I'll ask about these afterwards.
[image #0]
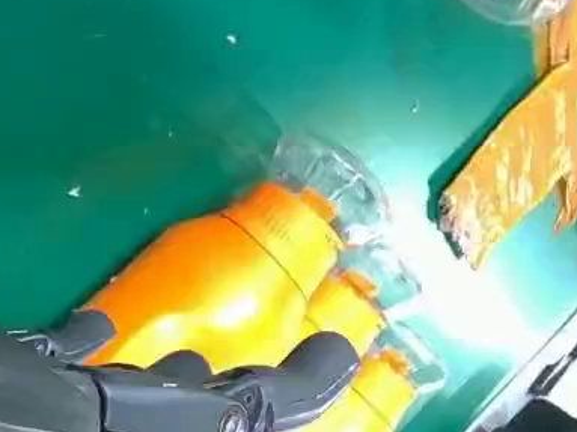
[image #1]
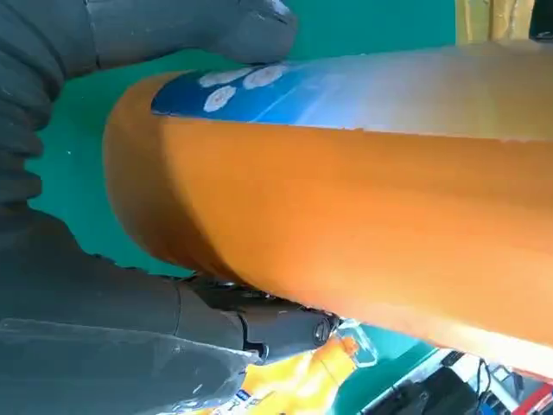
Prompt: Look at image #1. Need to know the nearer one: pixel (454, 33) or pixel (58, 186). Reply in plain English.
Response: For pixel (454, 33) versus pixel (58, 186), closer to the camera is pixel (58, 186).

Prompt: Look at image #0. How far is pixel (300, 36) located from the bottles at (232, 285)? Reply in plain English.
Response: The distance from pixel (300, 36) to the bottles at (232, 285) is 111 mm.

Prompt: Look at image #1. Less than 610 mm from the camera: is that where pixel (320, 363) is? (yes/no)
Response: Yes

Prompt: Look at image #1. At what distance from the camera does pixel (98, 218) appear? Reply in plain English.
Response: The depth of pixel (98, 218) is 223 mm.

